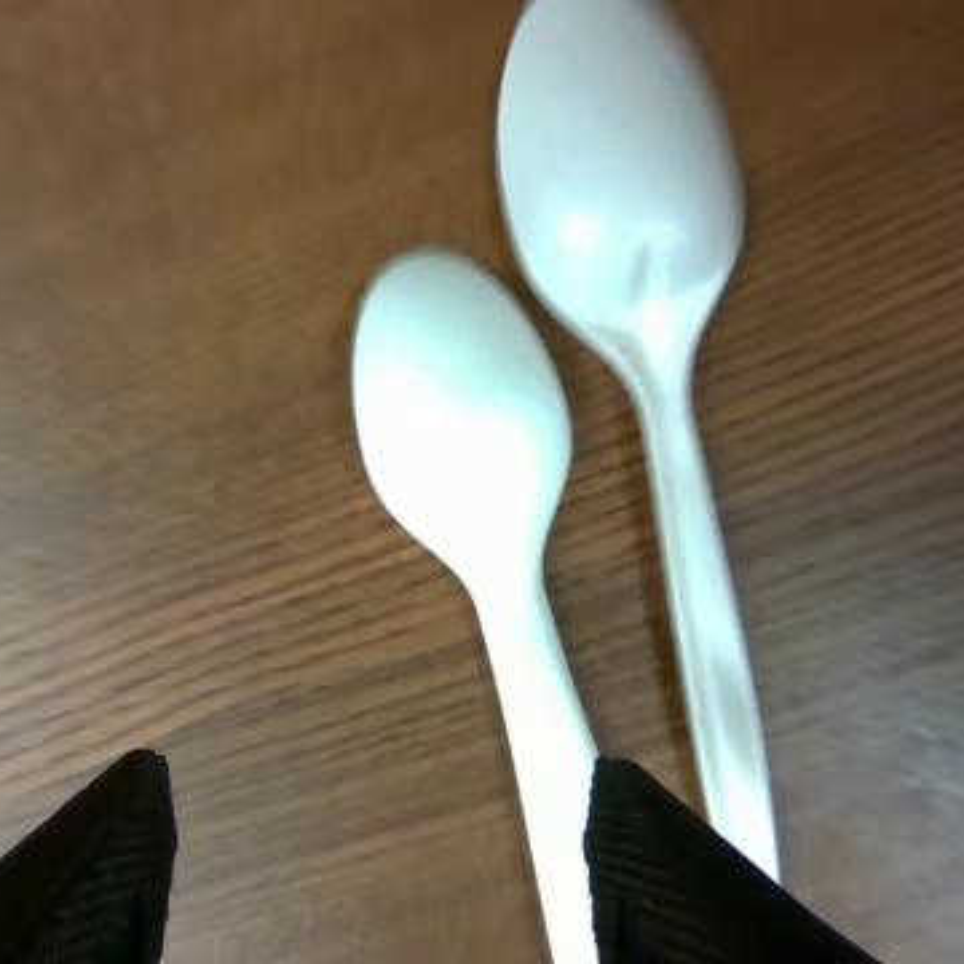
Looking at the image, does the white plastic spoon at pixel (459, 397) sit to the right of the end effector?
yes
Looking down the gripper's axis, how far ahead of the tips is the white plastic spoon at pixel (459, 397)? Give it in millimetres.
around 64 mm
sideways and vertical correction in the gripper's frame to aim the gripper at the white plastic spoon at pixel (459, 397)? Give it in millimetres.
right by 13 mm, then up by 24 mm
